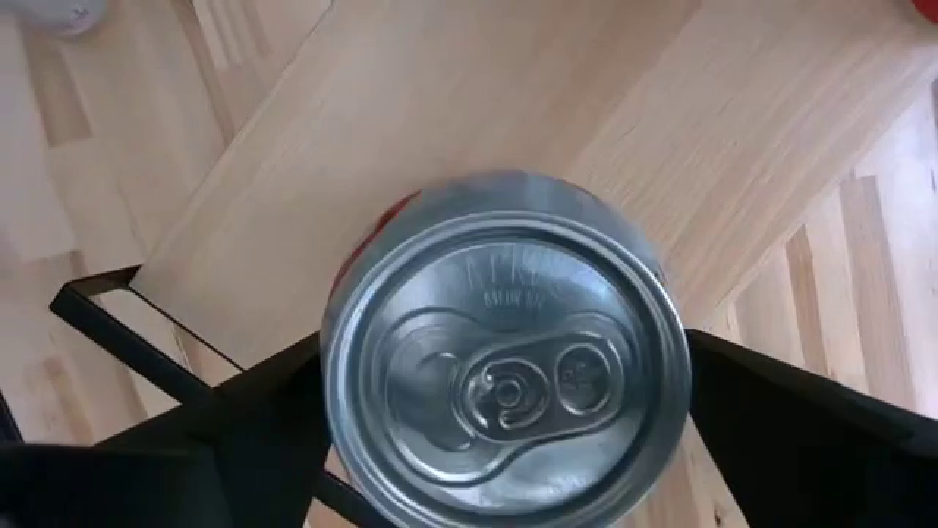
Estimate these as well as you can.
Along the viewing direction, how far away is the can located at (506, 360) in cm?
8
